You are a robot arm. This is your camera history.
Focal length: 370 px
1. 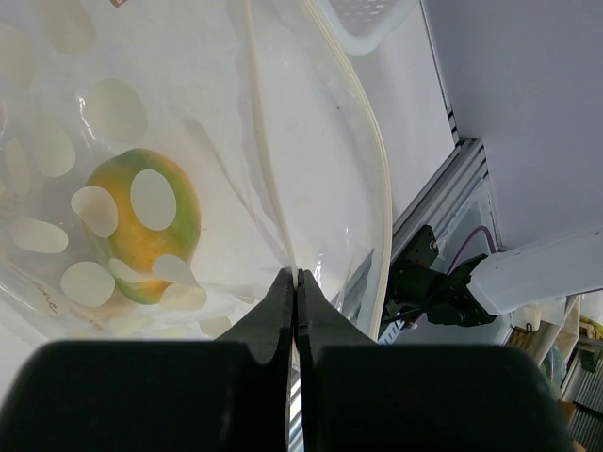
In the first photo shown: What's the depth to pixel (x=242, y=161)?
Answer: Somewhere near 37.2 centimetres.
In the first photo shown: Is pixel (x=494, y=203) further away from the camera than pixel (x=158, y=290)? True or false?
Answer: True.
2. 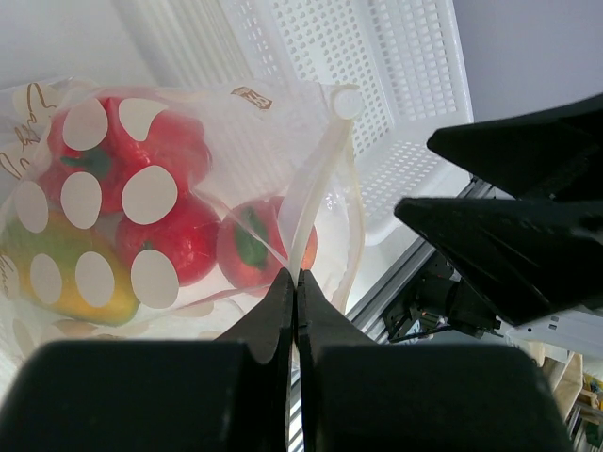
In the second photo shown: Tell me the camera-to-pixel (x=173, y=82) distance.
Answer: Maybe 33.5 centimetres.
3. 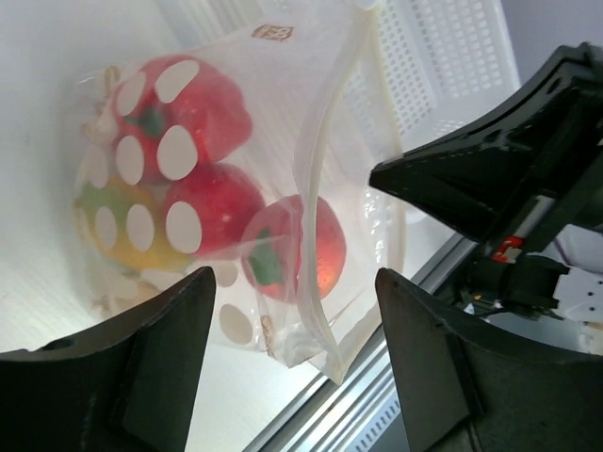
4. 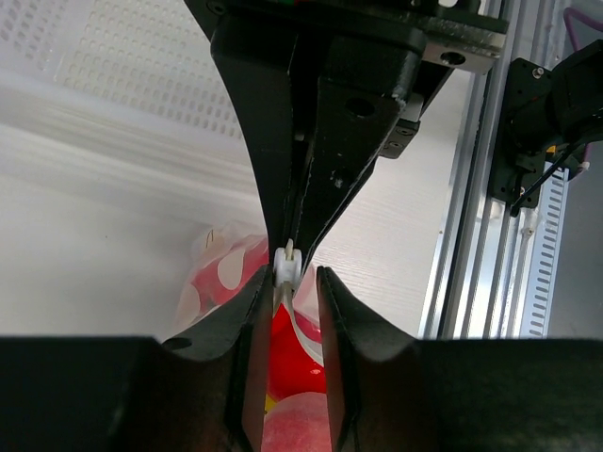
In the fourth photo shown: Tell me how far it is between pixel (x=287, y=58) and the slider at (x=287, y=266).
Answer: Around 7.6 centimetres.
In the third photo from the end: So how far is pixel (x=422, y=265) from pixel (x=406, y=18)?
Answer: I'd say 37.3 centimetres.
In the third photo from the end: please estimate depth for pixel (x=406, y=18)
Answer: Approximately 45.5 centimetres.
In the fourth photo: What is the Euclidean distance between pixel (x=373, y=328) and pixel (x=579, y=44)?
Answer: About 64.4 centimetres, straight-line.
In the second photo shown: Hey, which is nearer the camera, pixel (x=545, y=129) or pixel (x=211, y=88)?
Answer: I'd say pixel (x=545, y=129).
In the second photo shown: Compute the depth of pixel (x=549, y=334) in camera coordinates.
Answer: 45.8 centimetres.
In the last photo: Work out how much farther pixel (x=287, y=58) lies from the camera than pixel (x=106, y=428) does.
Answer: Around 5.8 centimetres deeper.
